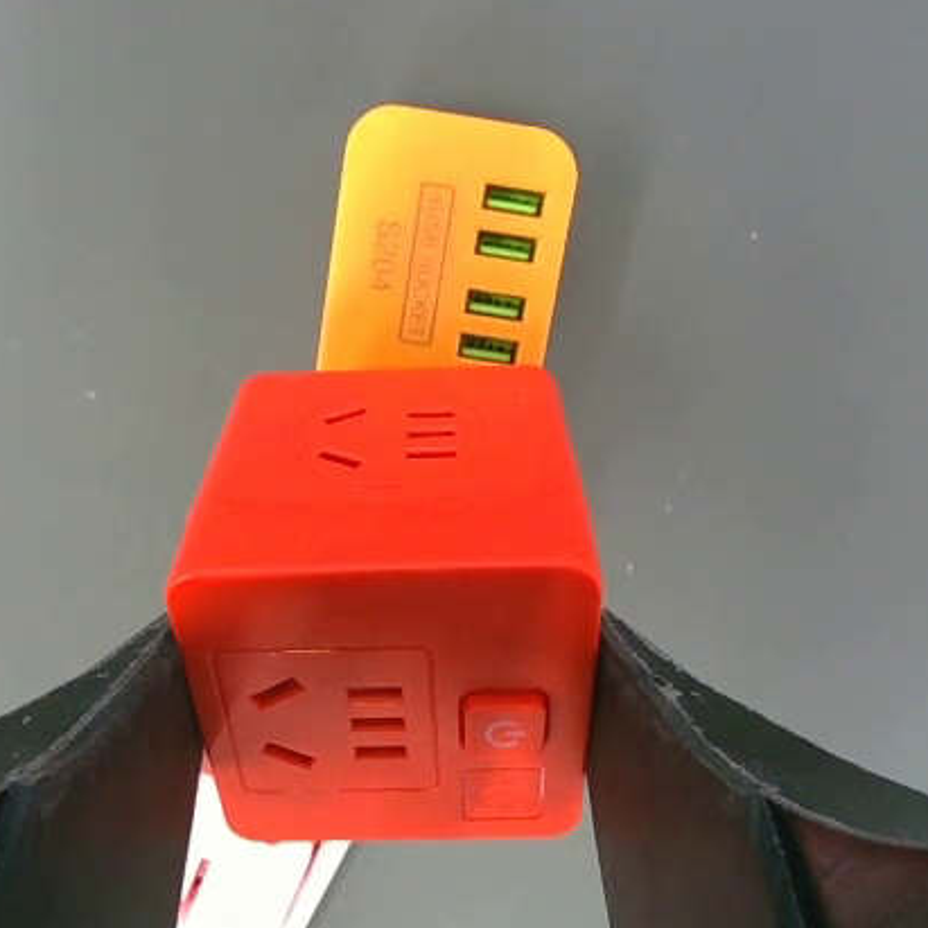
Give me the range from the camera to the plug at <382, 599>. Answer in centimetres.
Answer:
I'd say 11.5cm.
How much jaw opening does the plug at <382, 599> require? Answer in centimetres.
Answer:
Somewhere near 5.7cm.
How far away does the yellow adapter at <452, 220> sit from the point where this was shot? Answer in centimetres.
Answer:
I'd estimate 18.4cm.
